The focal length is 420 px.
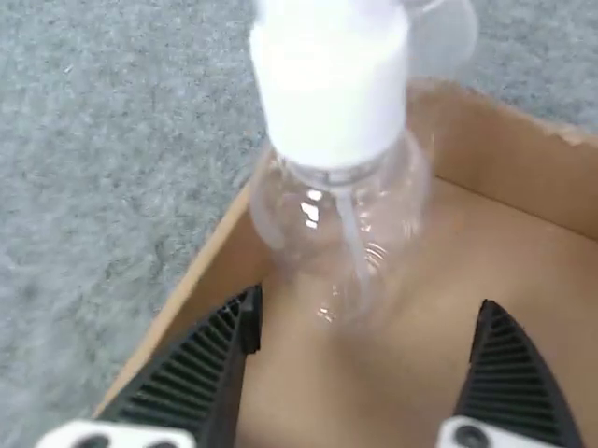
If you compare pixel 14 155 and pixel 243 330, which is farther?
pixel 14 155

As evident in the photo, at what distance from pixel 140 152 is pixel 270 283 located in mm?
101

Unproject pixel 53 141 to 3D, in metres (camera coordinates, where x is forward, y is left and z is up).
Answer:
(0.224, 0.135, 0.044)

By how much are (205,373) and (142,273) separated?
0.335 ft

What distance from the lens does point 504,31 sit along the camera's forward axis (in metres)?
0.238

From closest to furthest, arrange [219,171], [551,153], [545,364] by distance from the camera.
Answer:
[545,364] → [551,153] → [219,171]

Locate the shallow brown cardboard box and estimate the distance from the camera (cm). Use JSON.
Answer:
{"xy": [523, 159], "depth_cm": 16.8}

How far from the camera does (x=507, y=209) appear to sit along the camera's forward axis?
183mm

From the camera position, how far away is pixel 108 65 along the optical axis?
251mm

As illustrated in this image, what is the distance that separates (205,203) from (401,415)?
0.417 ft

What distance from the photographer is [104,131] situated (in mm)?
225

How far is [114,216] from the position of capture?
19.9cm

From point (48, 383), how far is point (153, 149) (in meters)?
0.116

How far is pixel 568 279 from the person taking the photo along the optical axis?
0.170 m

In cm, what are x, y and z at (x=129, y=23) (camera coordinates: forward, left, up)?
(26.9, 11.3, 12.8)

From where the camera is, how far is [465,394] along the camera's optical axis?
0.270ft

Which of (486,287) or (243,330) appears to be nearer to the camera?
(243,330)

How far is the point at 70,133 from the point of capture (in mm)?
226
